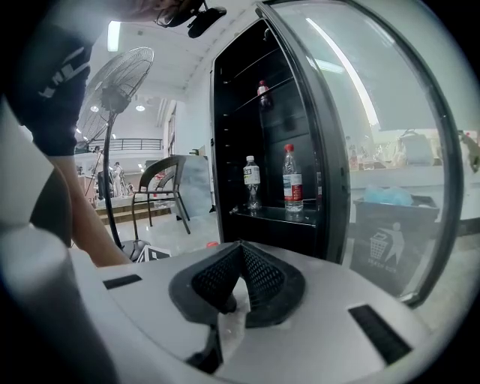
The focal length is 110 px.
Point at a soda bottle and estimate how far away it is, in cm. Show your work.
Location: (292, 175)
Opposite edges: (283, 178), (301, 177)
Apparent span = sqrt((301 - 283)^2 + (178 - 177)^2) = 18 px
True span: about 6.1 cm
Distance = focal length * true span / apparent span = 110 * 6.1 / 18 = 37.3 cm
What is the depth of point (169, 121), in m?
5.775
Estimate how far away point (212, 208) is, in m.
1.647
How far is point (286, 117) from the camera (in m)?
0.495
